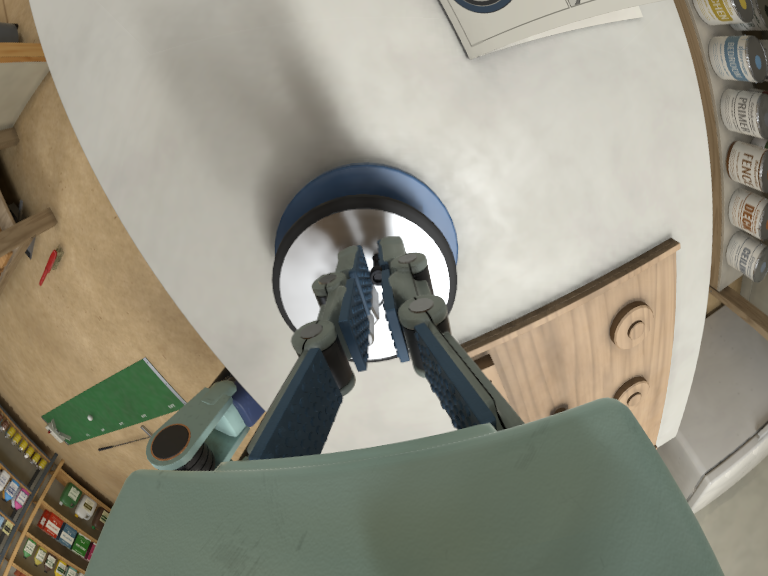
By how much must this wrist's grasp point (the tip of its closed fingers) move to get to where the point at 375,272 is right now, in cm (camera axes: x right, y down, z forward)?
(0.0, -0.3, 1.4)

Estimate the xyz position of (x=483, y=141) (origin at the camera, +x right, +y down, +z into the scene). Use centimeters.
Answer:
(7.9, -11.6, 24.9)

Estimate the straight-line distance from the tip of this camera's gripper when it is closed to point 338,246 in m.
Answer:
0.050

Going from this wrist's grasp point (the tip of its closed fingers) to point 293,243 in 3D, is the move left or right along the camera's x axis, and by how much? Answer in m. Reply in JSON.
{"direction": "left", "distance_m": 0.051}

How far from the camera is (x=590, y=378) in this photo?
1.195ft

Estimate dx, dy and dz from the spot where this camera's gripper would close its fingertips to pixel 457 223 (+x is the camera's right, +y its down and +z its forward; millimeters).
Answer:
(66, -49, 111)

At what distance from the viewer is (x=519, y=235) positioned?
287 mm

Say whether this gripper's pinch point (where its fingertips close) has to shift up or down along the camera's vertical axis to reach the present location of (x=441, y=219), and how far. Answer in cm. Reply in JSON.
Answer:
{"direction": "up", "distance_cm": 4.8}

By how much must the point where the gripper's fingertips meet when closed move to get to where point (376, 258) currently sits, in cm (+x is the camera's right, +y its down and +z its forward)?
(0.0, -1.2, 3.3)

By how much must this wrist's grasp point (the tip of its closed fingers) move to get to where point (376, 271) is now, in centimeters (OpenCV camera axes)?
(0.0, -0.4, 1.4)

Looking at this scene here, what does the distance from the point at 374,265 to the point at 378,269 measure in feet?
0.044

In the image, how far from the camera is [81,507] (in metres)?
1.983

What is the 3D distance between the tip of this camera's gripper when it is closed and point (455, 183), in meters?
0.138

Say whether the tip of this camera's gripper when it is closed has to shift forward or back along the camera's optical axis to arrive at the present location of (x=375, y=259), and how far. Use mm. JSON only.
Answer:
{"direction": "forward", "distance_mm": 33}

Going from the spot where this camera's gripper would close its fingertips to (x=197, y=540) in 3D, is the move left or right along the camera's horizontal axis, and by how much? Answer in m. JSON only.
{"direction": "left", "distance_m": 0.023}

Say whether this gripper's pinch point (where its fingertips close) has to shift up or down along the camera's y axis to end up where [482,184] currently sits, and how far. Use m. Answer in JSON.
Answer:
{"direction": "up", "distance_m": 0.079}

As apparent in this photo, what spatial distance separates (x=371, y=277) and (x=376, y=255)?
0.027 m

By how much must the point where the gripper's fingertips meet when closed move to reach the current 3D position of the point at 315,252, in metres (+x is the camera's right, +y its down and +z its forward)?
(-0.038, -0.017, 0.040)

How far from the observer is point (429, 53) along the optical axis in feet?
0.710
